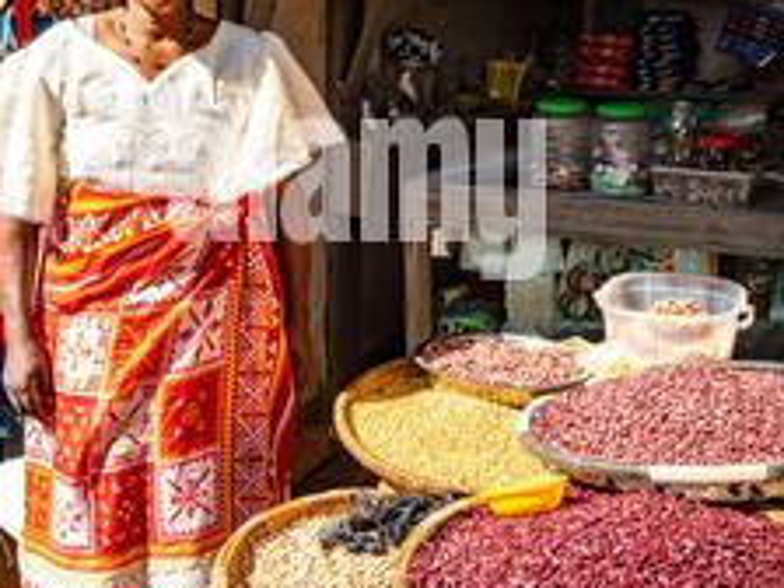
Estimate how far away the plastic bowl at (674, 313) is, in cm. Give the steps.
Edges: (598, 310), (753, 311)
Physical size: about 36.0 cm
Size in pixels = sqrt((753 - 598)^2 + (311 - 310)^2) = 155 px
Focal length: about 1260 px
Distance = focal length * physical size / size in pixels = 1260 * 36.0 / 155 = 292.6 cm
